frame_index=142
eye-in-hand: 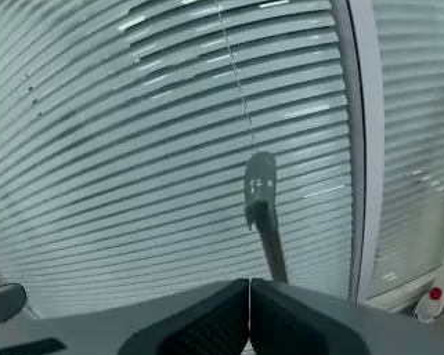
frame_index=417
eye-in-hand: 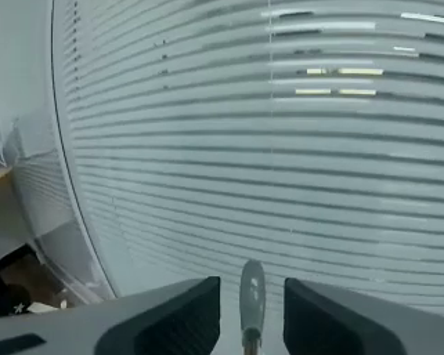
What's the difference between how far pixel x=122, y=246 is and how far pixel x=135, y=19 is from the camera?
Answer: approx. 0.211 m
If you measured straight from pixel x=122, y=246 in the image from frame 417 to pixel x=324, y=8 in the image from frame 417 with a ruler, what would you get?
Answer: approx. 0.571 m
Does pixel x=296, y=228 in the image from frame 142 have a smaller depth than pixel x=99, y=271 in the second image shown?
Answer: yes
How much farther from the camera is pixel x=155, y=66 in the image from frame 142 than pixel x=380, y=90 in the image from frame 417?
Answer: 0.107 m
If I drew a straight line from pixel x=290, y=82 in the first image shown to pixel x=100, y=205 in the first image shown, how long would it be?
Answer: approx. 0.384 m
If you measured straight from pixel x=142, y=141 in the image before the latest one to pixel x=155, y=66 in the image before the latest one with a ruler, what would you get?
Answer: approx. 0.109 m
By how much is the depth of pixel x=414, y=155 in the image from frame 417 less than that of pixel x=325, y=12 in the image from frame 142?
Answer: 0.058 m
